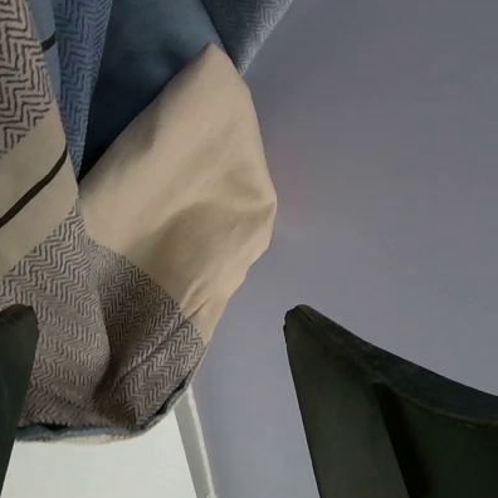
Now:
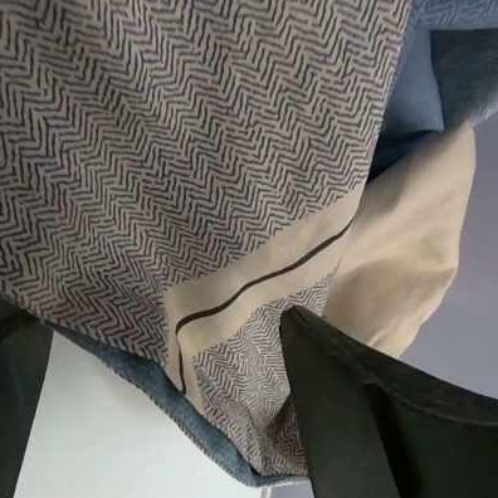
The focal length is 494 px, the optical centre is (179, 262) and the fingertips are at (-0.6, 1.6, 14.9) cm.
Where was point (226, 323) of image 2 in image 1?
out of view
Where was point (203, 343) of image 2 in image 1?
out of view
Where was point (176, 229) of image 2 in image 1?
out of view
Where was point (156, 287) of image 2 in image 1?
out of view
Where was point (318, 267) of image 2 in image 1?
[39, 218]
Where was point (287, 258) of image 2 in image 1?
out of view
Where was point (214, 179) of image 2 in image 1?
out of view
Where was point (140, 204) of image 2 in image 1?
out of view
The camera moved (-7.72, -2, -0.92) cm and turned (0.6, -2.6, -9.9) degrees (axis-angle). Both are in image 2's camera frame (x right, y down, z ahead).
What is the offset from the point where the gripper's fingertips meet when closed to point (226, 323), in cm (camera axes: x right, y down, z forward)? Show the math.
In image 1: out of view, so can't triangulate
Estimated depth ≈ 16.2 cm
Right of the camera = (x − centre x) × depth ÷ focal length = (226 − 179) × 16.2 ÷ 494 = 1.5 cm
Down from the camera = (y − centre y) × depth ÷ focal length = (323 − 262) × 16.2 ÷ 494 = 2.0 cm
From the fingertips = (right, down, depth) − fingertips = (1.5, 2.0, 16.2) − (-0.6, 1.6, 14.9) = (2.1, 0.4, 1.3) cm
Between the fingers? maybe
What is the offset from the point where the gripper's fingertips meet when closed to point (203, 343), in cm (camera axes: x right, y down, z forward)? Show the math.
In image 1: out of view, so can't triangulate
Estimated depth ≈ 16.4 cm
Right of the camera = (x − centre x) × depth ÷ focal length = (203 − 179) × 16.4 ÷ 494 = 0.8 cm
Down from the camera = (y − centre y) × depth ÷ focal length = (343 − 262) × 16.4 ÷ 494 = 2.7 cm
From the fingertips = (right, down, depth) − fingertips = (0.8, 2.7, 16.4) − (-0.6, 1.6, 14.9) = (1.4, 1.1, 1.5) cm
Between the fingers? no
